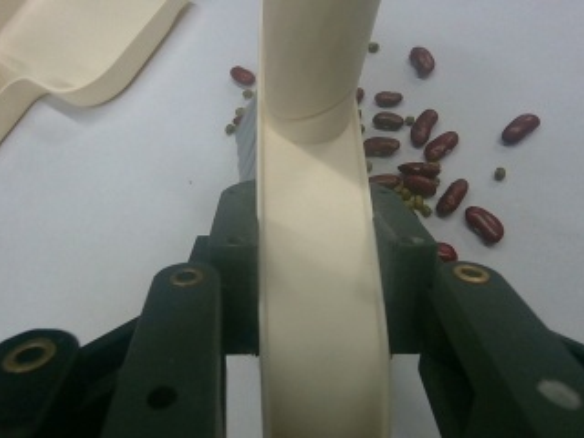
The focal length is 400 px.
what is distance of the surface at (530, 97) to the camera
No need to be exact.
=> 170 mm.
in the picture how much farther away the surface at (232, 371) is than the surface at (378, 360)
No need to be exact.
=> 83 mm.
I want the one farther from the camera, the surface at (81, 261) or the surface at (316, 104).
=> The surface at (81, 261).
Depth of the surface at (221, 214) from the viewer? No need to be exact.
=> 91 mm.
